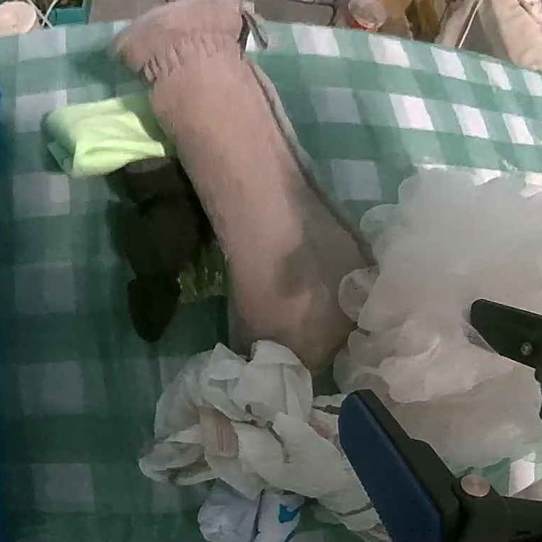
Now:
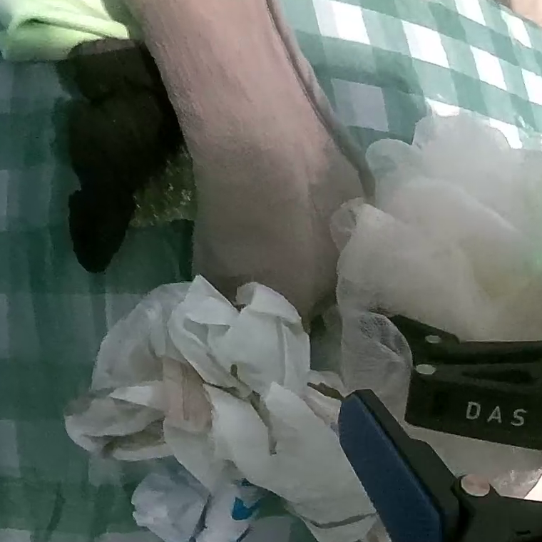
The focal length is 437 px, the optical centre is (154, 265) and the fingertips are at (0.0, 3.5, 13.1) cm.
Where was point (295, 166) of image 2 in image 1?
[304, 247]
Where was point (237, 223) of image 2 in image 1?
[261, 296]
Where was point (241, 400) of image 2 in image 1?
[260, 428]
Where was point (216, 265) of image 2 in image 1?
[246, 329]
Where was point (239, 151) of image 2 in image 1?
[258, 241]
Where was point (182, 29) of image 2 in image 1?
[207, 152]
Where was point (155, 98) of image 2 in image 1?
[189, 203]
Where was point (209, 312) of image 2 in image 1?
[226, 370]
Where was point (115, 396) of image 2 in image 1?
[171, 439]
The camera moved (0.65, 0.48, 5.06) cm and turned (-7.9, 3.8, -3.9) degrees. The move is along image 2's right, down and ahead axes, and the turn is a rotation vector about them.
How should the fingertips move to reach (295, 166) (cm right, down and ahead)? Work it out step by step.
In image 1: (304, 247)
Lens distortion: too large to triangulate
Depth by eye ≈ 16.0 cm
Right of the camera ≈ 5.4 cm
Down from the camera ≈ -3.8 cm
From the fingertips = (right, down, depth) - fingertips = (5.4, -3.8, 16.0) - (0.0, 3.5, 13.1) = (5.4, -7.3, 2.9) cm
Would the fingertips close on that exact spot? no
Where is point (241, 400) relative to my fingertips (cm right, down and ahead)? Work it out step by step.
In image 1: (260, 428)
Lens distortion: too large to triangulate
Depth by eye ≈ 12.7 cm
Right of the camera ≈ 2.6 cm
Down from the camera ≈ 4.1 cm
From the fingertips = (right, down, depth) - fingertips = (2.6, 4.1, 12.7) - (0.0, 3.5, 13.1) = (2.6, 0.6, -0.4) cm
Would the fingertips close on that exact spot? maybe
